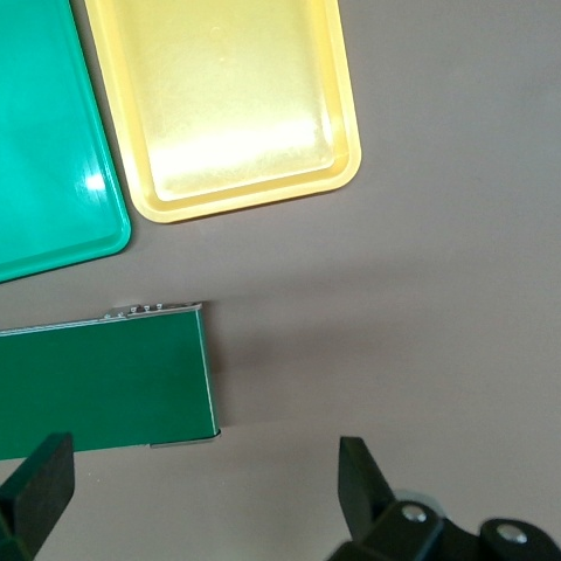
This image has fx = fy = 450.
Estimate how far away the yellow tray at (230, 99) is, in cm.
50.1
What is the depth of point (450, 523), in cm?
10.6
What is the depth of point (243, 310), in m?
0.56
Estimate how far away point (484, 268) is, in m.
0.55
